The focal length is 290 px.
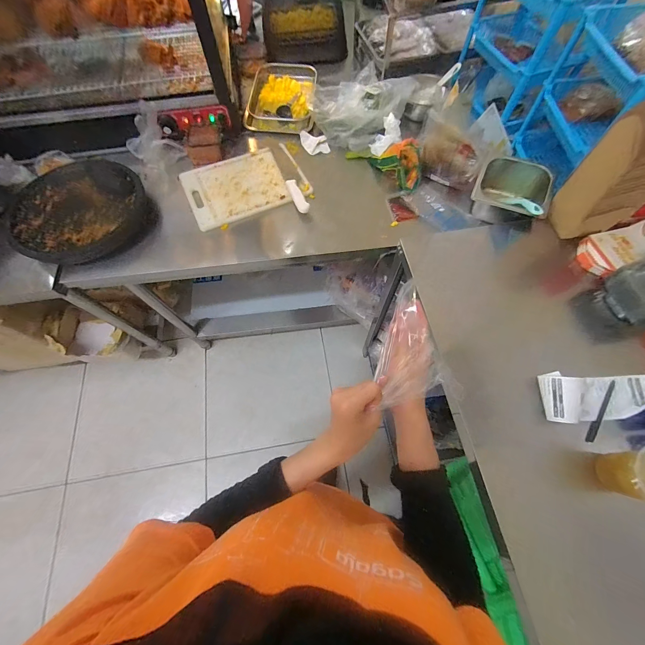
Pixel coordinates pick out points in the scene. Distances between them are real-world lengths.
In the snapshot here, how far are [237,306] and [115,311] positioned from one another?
0.51m

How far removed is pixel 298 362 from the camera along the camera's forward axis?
4.686 ft

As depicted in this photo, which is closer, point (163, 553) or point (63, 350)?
point (163, 553)

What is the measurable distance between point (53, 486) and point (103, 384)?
494mm

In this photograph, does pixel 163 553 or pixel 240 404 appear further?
pixel 240 404

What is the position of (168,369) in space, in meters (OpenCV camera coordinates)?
(-0.779, 0.236, 1.465)

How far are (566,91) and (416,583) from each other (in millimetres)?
1151

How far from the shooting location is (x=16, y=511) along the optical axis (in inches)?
51.06

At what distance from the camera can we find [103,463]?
133.9 centimetres

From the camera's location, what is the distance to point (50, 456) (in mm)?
1430

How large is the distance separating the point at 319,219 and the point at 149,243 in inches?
20.21

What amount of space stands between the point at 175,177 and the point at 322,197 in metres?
0.48

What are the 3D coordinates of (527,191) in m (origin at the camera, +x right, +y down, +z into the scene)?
(0.573, -0.367, 0.810)

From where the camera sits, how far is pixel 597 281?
0.65 m

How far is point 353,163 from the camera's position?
0.94m

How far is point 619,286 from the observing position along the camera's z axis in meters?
0.61

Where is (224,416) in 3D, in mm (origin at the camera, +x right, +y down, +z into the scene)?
(-466, 449, 1381)

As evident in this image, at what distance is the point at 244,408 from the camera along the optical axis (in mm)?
1394

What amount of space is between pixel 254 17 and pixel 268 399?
5.633ft

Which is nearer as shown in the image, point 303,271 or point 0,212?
point 0,212

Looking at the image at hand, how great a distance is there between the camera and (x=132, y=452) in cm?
134.4

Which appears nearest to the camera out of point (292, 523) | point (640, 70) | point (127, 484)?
point (292, 523)

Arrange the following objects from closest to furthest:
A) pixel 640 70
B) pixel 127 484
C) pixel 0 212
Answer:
pixel 640 70, pixel 0 212, pixel 127 484
